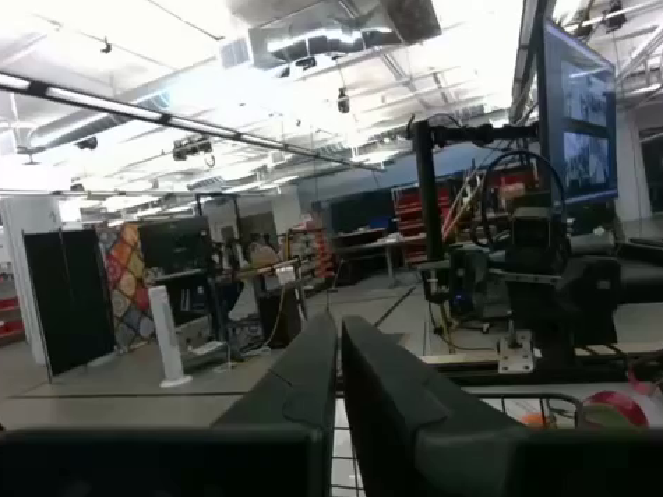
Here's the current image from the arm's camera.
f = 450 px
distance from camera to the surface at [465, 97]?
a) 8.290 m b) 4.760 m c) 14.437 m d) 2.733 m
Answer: b
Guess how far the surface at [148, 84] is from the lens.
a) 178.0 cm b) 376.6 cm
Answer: b
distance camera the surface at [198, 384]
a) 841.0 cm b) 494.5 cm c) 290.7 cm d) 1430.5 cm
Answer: c
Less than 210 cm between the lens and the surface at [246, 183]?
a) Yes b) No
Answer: b
